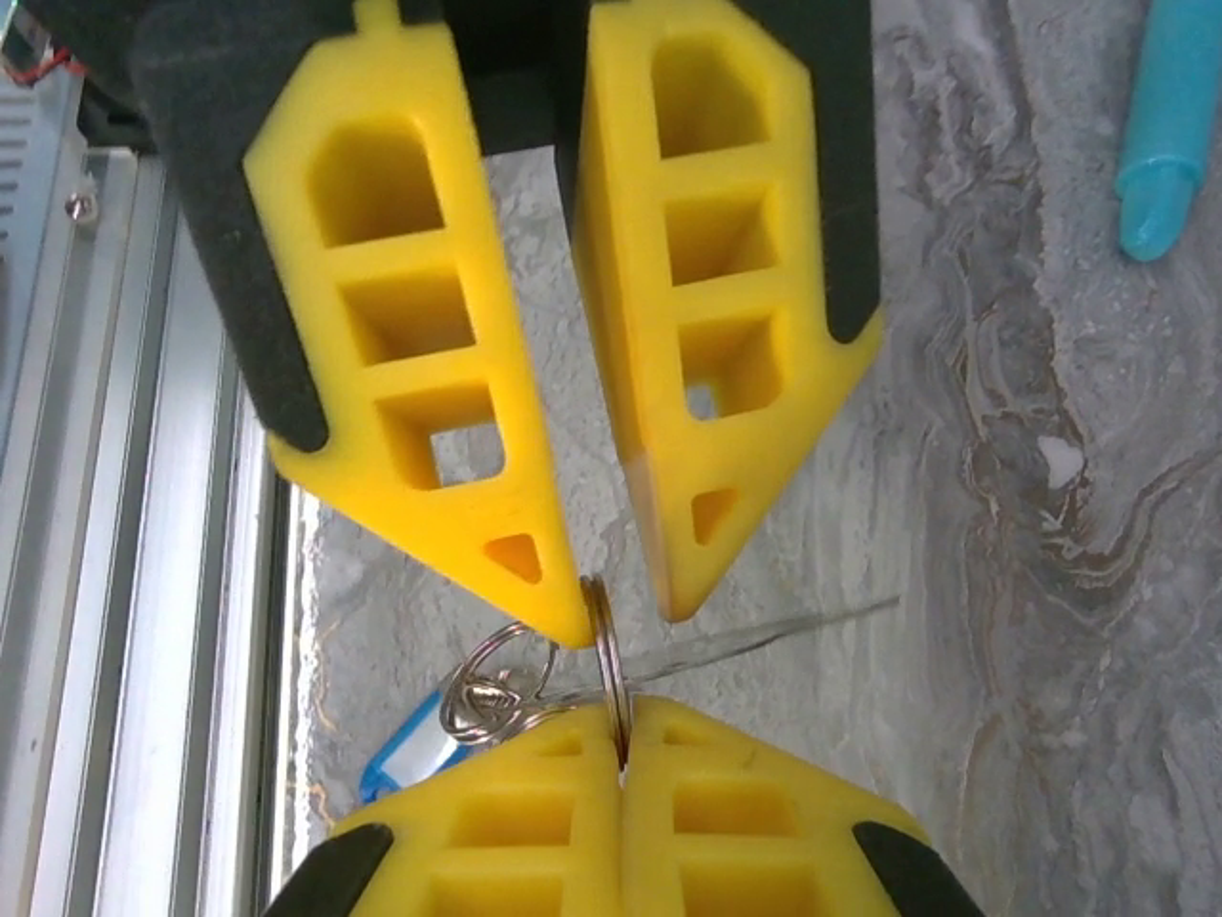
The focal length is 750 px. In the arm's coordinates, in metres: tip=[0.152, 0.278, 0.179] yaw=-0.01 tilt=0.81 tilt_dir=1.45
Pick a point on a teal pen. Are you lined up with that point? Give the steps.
Teal pen: pixel (1165, 157)
Spot straight below the gripper: (563, 744)
Offset right in the picture ≈ 0.250 m
Offset up in the picture ≈ 0.226 m
Picture right, in the arm's axes = (cos(yaw), sin(yaw)) = (cos(-0.01), sin(-0.01)) = (1.000, -0.010)
Picture up, in the arm's axes = (-sin(yaw), cos(yaw)) = (0.010, 1.000)
Move = offset right × picture right + offset up × picture up = 0.250 × (1.000, -0.010) + 0.226 × (0.010, 1.000) = (0.252, 0.224) m
New position = tip + move = (0.152, 0.278) + (0.252, 0.224) = (0.404, 0.502) m
Distance to move = √(0.252² + 0.224²) = 0.337 m
Lined up (within 0.02 m)? 0.337 ≥ 0.02, so no
